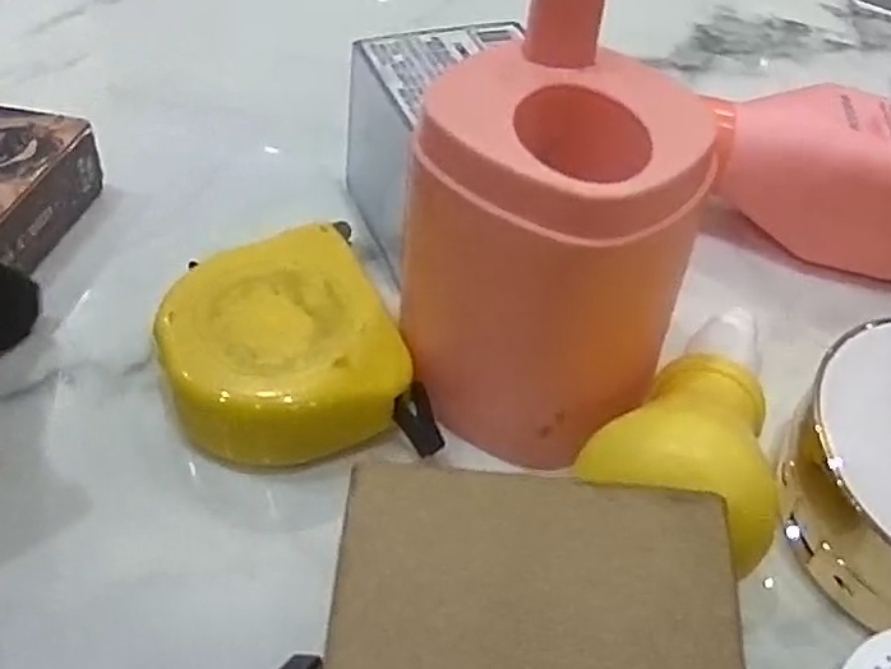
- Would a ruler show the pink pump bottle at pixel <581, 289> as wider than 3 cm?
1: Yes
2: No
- 1: Yes
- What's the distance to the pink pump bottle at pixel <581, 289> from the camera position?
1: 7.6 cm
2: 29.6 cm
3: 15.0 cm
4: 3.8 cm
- 3: 15.0 cm
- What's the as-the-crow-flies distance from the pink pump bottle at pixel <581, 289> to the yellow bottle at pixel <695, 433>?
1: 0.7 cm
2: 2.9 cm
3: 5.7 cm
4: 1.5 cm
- 2: 2.9 cm
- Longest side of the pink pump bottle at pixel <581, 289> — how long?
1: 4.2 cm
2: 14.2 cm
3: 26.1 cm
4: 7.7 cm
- 4: 7.7 cm
